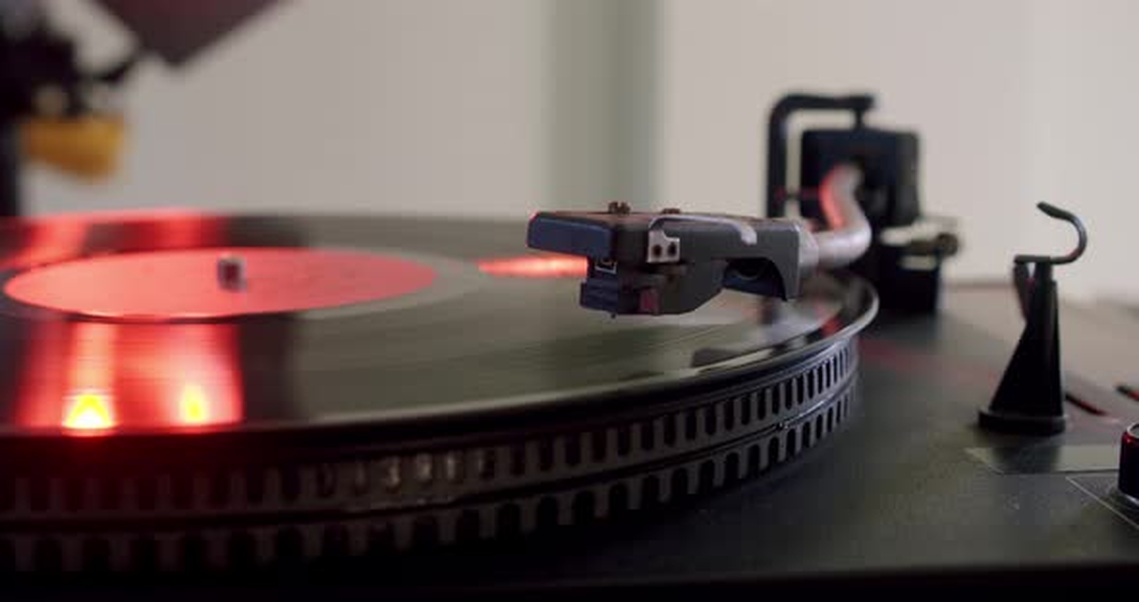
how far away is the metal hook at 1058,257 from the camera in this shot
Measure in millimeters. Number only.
407
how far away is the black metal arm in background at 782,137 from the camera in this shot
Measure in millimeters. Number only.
528
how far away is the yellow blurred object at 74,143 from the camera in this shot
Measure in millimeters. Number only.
841
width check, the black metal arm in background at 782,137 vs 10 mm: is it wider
yes
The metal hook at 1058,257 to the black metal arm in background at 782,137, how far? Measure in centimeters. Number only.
13
